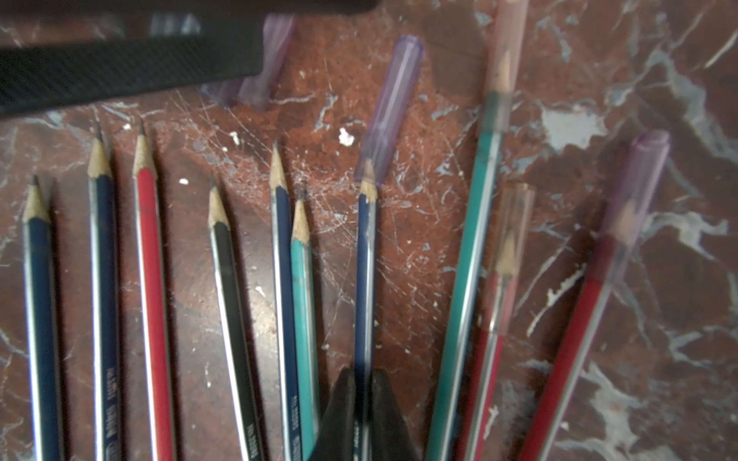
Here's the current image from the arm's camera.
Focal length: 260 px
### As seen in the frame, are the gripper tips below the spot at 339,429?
No.

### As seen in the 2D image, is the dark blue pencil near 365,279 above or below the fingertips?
In the 2D image, the dark blue pencil near 365,279 is above the fingertips.

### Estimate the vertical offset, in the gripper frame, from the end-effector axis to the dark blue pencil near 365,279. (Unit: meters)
Move the gripper 0.032 m up.

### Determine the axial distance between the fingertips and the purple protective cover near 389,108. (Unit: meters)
Looks like 0.040 m.

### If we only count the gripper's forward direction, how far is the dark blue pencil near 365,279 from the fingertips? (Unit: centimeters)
The dark blue pencil near 365,279: 1.4 cm.

